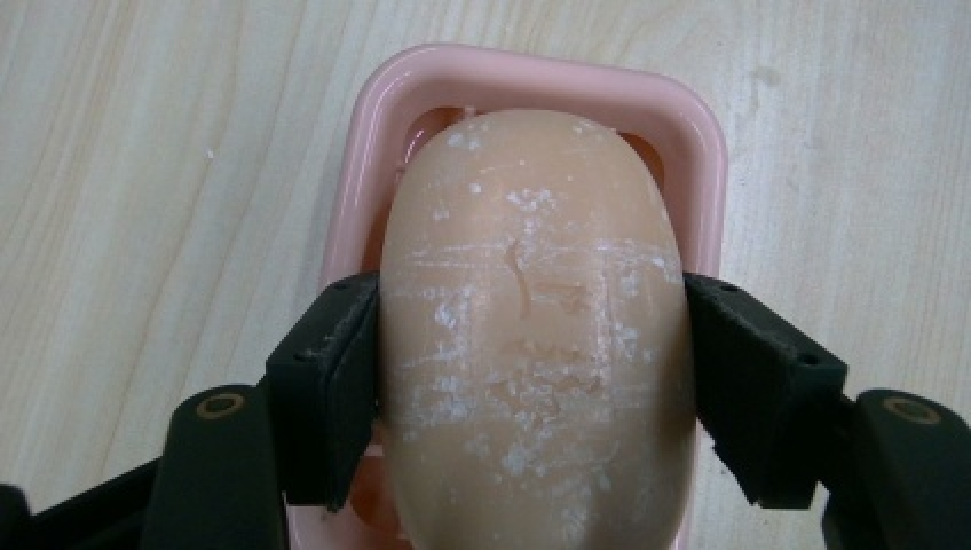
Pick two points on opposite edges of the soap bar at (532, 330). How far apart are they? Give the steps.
Real span ≈ 5.1 cm
Edge pixels: (381, 330), (688, 330)
Span in pixels = 688 − 381 = 307 px
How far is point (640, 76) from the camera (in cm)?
10.9
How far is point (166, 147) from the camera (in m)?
0.14
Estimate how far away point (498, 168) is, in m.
0.08
